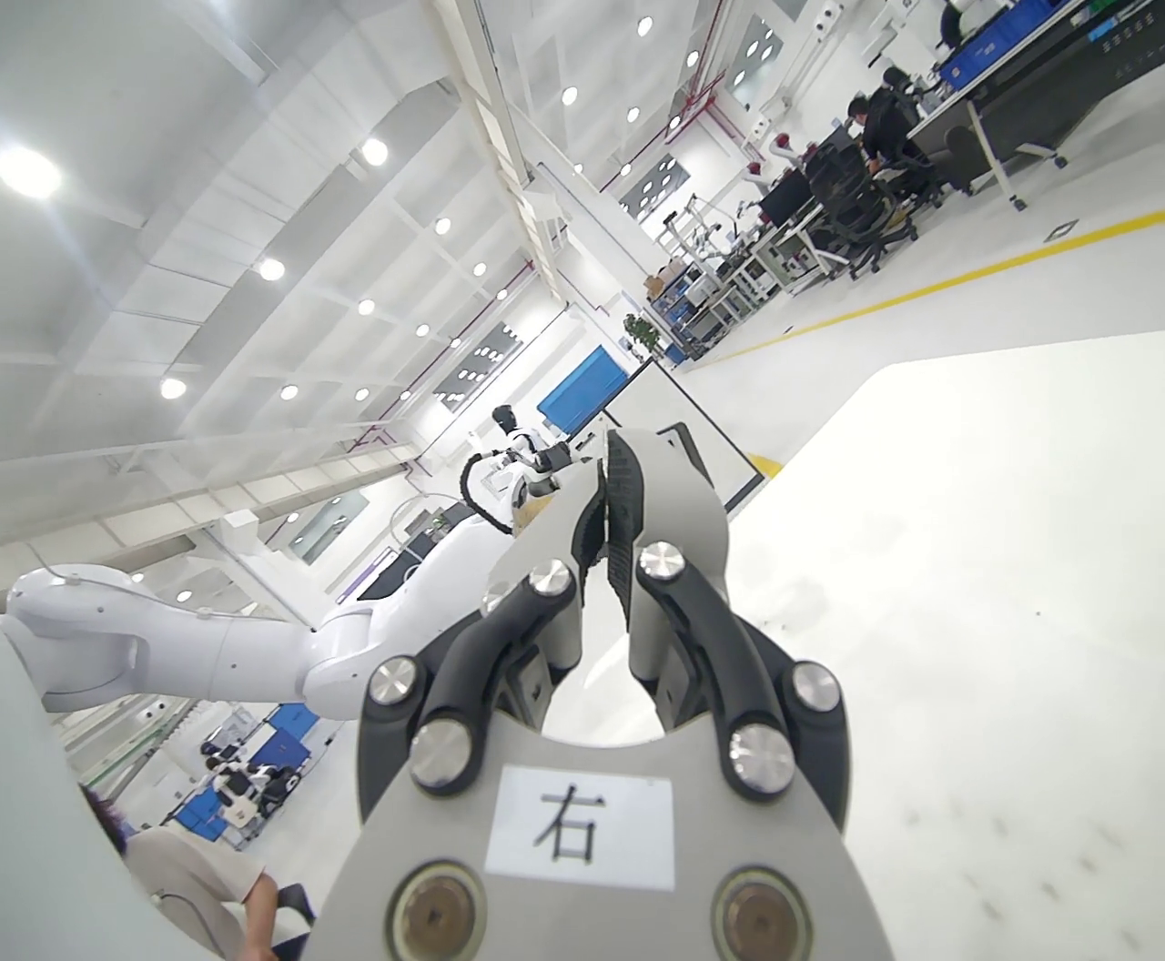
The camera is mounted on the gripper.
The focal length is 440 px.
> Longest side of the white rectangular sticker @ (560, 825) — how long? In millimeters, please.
25
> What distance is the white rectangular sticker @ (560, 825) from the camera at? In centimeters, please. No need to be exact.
6
